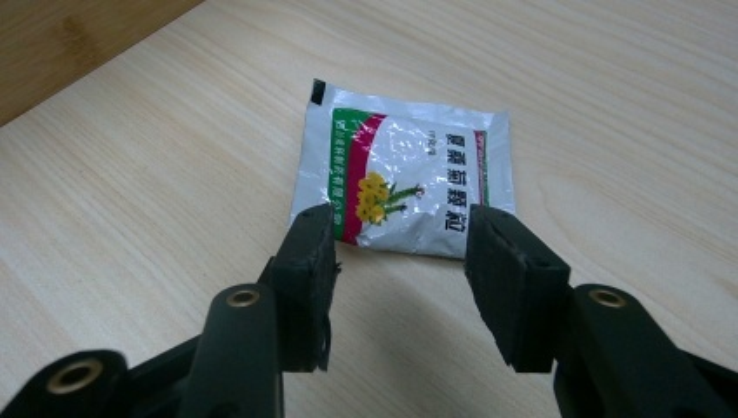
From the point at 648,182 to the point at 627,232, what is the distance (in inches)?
1.08

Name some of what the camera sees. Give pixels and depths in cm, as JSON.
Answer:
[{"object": "sachet", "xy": [404, 178], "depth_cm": 13.5}]

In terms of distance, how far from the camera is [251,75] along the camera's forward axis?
0.17m

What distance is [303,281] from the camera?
0.07m

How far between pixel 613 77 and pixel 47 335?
0.25 metres

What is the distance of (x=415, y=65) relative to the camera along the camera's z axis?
179 millimetres

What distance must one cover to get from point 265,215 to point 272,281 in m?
0.07

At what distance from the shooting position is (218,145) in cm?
15.6

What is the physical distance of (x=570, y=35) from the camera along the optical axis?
19.1 cm

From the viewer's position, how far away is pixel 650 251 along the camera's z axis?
0.451 ft

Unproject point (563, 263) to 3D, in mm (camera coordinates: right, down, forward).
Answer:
(36, 10, 70)

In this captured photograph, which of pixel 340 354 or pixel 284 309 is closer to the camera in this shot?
pixel 284 309

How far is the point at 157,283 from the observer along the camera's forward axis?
12.9 centimetres

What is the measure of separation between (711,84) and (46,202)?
29.1 cm

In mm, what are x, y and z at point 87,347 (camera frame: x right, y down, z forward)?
(-89, 44, 119)

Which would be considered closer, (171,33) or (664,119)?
(664,119)

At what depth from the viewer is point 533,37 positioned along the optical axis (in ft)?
0.62

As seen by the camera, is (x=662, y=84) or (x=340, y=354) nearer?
(x=340, y=354)
